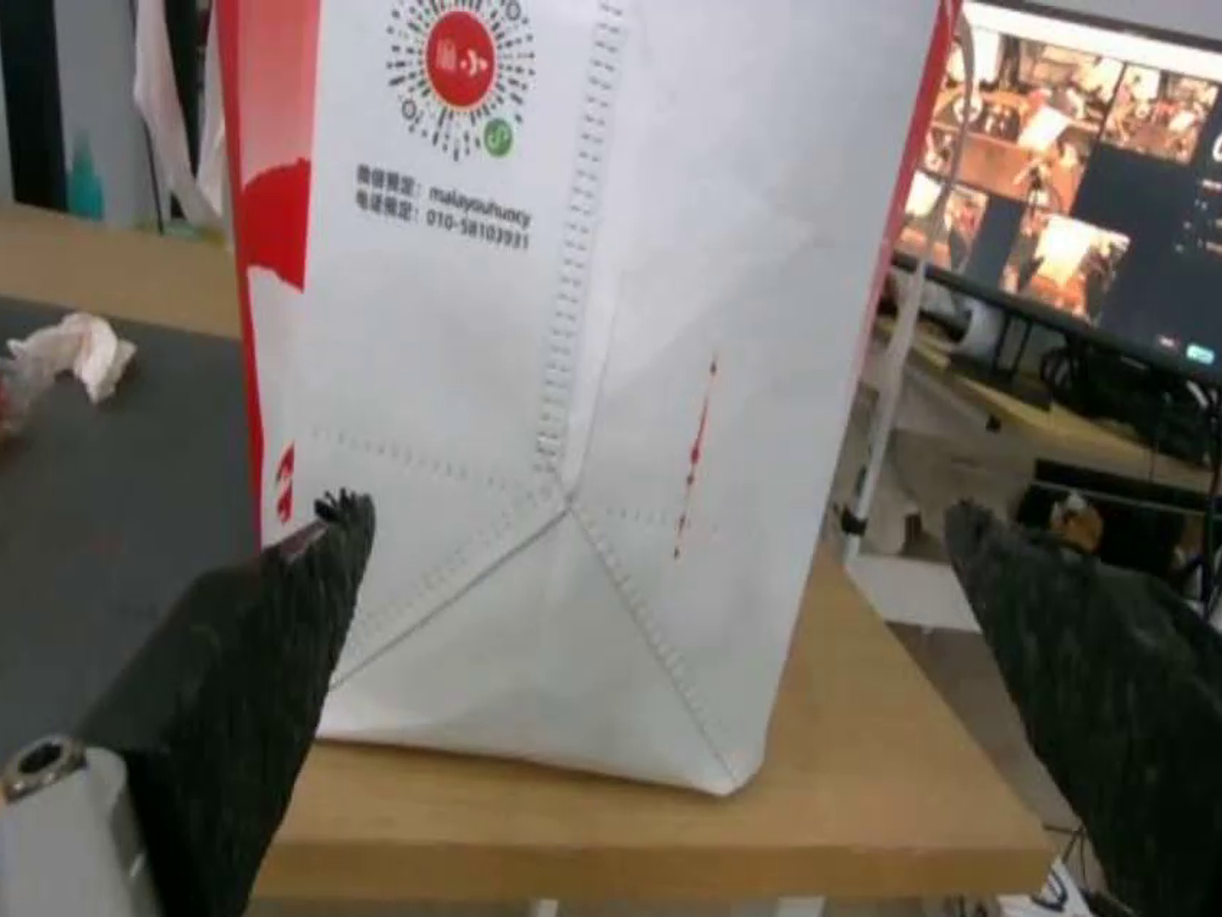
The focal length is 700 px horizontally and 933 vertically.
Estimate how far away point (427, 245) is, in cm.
23.5
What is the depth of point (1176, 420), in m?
1.156
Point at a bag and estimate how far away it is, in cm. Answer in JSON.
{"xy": [559, 242], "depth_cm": 23.5}
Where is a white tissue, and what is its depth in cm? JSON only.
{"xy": [84, 348], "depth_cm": 45.4}
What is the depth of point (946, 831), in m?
0.318
